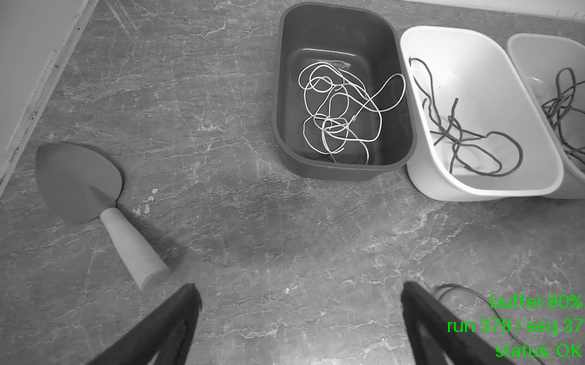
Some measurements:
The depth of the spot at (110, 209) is 224 mm.
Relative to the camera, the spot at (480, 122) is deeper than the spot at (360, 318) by 101 mm.
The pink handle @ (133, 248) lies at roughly 198 mm from the camera.
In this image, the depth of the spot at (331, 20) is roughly 311 mm.
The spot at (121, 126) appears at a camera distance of 274 mm.
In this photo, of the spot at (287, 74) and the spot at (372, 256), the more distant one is the spot at (287, 74).
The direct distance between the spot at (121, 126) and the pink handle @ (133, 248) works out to 167 mm.
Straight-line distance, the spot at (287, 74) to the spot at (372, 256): 268 mm.
